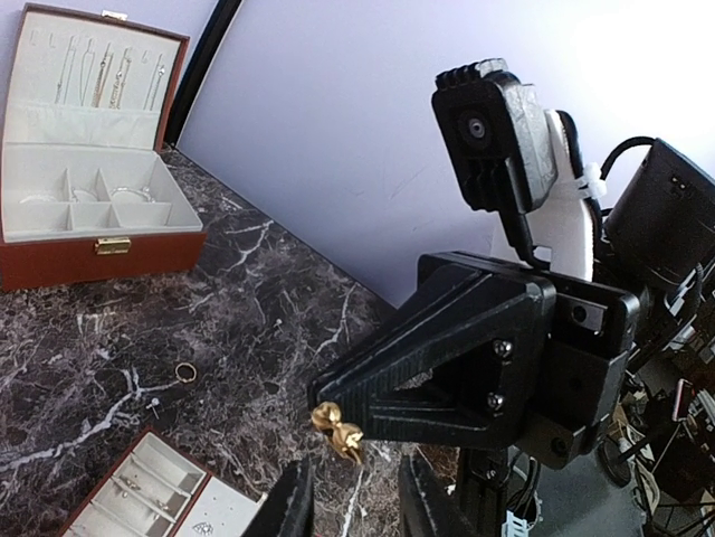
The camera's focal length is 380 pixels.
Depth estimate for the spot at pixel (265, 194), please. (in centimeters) Looks like 71.2 cm.
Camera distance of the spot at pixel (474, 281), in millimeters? Estimated at 135 mm.
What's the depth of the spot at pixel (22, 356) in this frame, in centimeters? It's roughly 23.6 cm from the lens.
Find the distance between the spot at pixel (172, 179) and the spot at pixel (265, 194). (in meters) 0.274 m or so.
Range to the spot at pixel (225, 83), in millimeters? Depth: 655 mm.
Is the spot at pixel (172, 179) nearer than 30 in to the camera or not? Yes.
